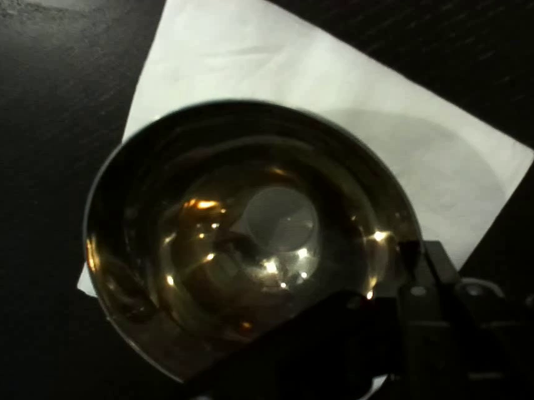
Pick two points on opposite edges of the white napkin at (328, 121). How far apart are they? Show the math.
Actual size ≈ 16.9 cm
Endpoints: (148, 53), (513, 191)
Apparent size = √((513 − 148)² + (191 − 53)²) = 390 px
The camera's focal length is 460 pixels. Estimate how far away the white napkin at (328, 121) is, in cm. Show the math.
Distance = focal length × actual size ÷ apparent size = 460 × 16.9 ÷ 390 = 19.9 cm
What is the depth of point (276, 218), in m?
0.205
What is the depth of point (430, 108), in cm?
19.5
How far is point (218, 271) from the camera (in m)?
0.203
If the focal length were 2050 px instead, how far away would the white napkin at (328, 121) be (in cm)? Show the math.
Distance = focal length × actual size ÷ apparent size = 2050 × 16.9 ÷ 390 = 88.8 cm
